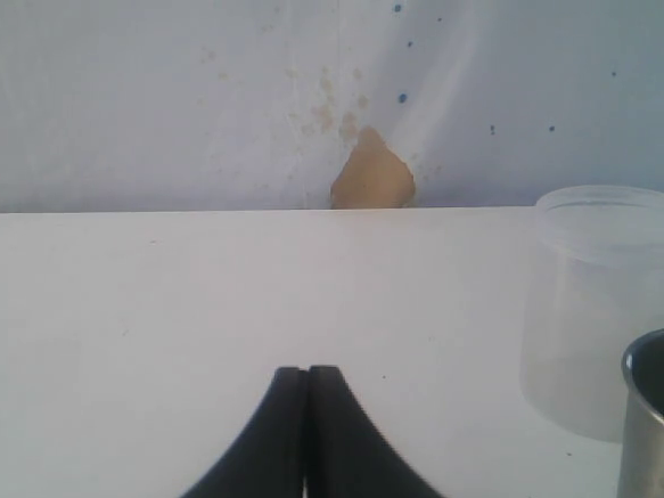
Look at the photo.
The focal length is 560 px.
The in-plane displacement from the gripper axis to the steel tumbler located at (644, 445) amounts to 13cm right and 8cm down.
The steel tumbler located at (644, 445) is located 17cm from the end effector's fingertips.
